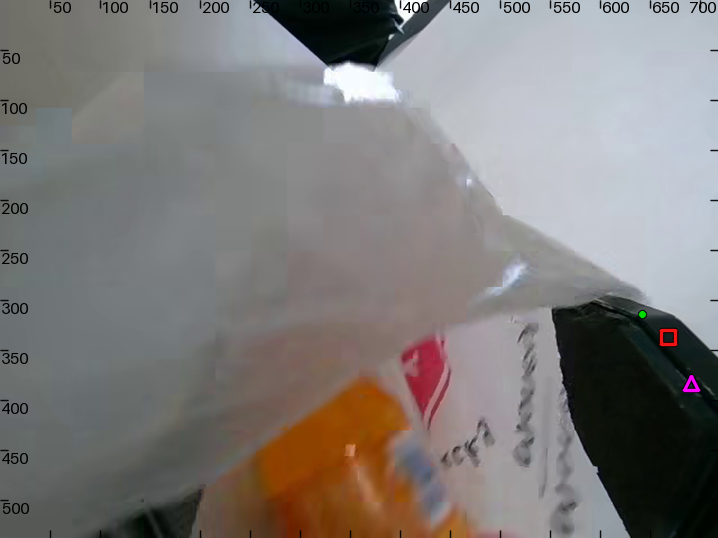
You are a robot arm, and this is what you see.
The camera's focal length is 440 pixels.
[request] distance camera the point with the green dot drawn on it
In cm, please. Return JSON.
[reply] {"result_cm": 7.6}
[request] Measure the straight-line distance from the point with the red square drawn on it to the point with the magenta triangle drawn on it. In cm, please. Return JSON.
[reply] {"result_cm": 0.9}
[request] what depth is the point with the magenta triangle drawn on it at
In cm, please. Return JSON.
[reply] {"result_cm": 6.4}
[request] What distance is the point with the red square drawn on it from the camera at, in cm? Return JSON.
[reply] {"result_cm": 7.1}
